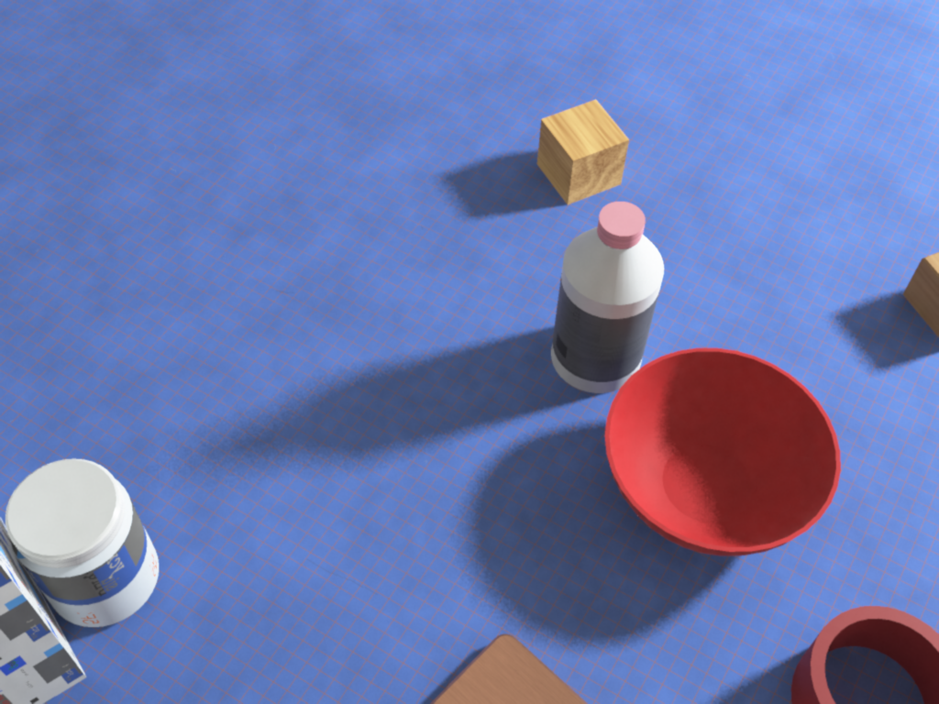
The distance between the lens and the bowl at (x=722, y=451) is 32.6 inches.
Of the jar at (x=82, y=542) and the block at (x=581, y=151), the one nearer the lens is the jar.
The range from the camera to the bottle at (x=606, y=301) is 30.2 inches.
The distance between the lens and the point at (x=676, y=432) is 32.8 inches.
